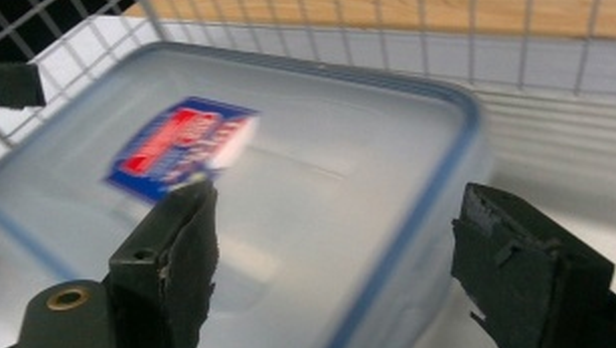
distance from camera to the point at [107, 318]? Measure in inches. 2.4 inches or so.
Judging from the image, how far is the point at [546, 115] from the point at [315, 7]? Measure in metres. 0.232 metres or so.
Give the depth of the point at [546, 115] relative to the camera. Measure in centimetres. Estimated at 21.9 centimetres.
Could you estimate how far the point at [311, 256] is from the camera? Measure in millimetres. Roughly 198 millimetres.
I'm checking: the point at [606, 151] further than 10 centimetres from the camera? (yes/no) yes
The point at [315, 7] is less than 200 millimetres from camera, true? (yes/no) no
